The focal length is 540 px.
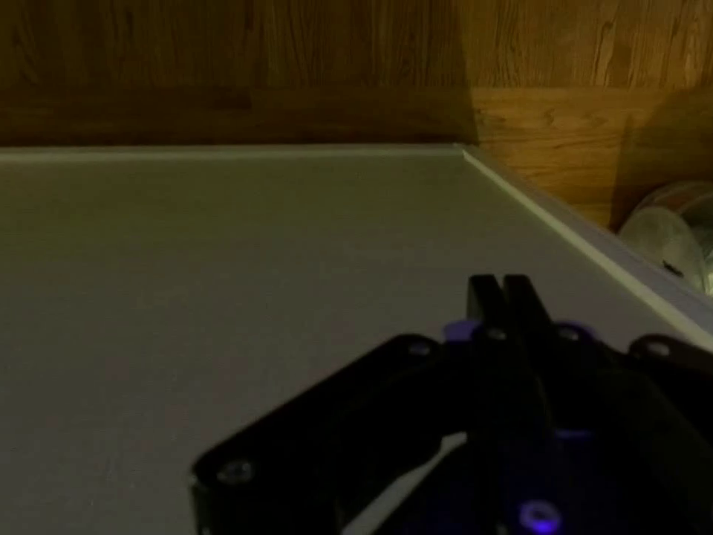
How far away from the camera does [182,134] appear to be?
144.6cm

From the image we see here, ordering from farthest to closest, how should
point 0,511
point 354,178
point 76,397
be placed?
point 354,178
point 76,397
point 0,511

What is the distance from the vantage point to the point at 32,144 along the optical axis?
145.3 cm

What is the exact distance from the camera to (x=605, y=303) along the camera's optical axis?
50.7cm

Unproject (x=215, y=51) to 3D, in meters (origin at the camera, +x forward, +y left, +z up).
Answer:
(1.379, 0.344, 0.531)

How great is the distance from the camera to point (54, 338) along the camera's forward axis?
0.48m

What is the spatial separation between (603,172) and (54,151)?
55.79 inches

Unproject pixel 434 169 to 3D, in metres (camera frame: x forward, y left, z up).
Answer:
(1.149, -0.168, 0.209)

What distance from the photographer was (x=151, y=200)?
0.93m

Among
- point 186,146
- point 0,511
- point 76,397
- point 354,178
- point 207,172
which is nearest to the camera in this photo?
point 0,511

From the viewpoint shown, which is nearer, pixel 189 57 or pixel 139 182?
pixel 139 182

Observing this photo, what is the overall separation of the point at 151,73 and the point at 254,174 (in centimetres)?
49.5

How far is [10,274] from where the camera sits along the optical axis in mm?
629

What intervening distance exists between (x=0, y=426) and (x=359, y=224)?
0.49 meters

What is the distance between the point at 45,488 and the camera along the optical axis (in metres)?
0.31

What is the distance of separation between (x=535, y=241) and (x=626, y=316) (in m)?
0.22

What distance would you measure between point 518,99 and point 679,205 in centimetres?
50.7

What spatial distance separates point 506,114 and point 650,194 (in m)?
0.50

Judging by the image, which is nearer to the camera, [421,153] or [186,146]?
[421,153]

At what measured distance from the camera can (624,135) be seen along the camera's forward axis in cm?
146.1

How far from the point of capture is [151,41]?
1.37 metres

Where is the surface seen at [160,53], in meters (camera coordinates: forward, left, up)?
(1.380, 0.473, 0.521)

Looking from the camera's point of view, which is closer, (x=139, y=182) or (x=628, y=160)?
(x=139, y=182)
